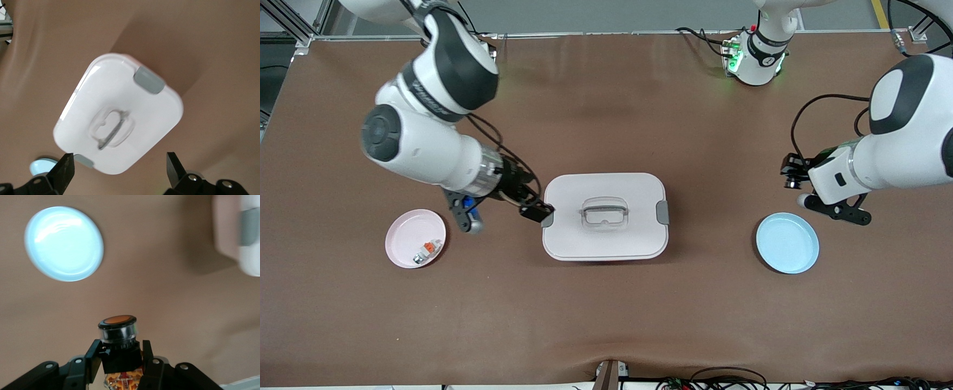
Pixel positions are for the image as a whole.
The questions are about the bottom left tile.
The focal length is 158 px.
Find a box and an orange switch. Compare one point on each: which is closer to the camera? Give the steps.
Box: pixel (227, 231), depth ≈ 36.0 cm
Orange switch: pixel (119, 333), depth ≈ 12.8 cm
Compare the depths: 12.8 < 36.0
Closer: orange switch
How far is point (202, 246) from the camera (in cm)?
45.6
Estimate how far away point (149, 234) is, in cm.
42.7
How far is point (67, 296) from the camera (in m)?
0.477
